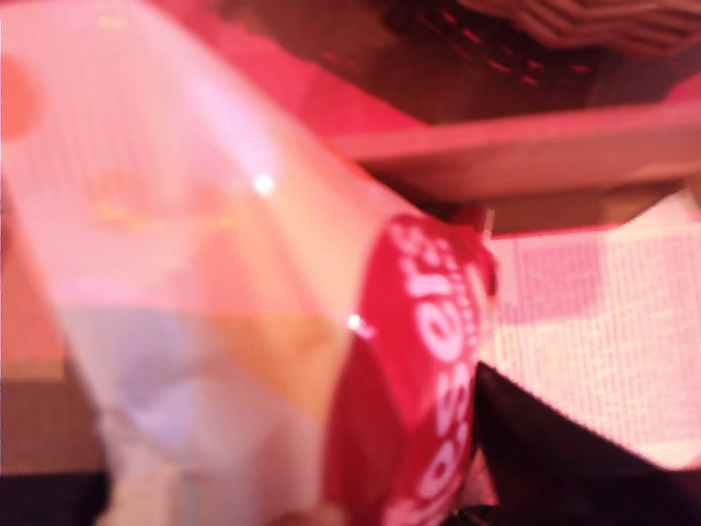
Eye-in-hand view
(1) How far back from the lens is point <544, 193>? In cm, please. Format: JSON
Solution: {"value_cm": 16.2}
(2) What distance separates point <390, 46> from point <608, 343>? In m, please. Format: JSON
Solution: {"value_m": 0.124}
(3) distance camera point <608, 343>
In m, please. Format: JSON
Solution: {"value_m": 0.164}
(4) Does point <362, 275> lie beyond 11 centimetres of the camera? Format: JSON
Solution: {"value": false}
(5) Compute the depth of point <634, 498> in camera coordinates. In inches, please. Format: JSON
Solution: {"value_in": 2.5}
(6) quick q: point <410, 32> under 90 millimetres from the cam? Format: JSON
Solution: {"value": false}
